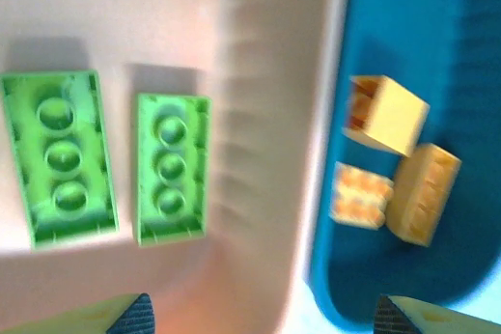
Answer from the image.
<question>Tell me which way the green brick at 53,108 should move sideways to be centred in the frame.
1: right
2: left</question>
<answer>1: right</answer>
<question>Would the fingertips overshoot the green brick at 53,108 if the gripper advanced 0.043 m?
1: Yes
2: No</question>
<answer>2: No</answer>
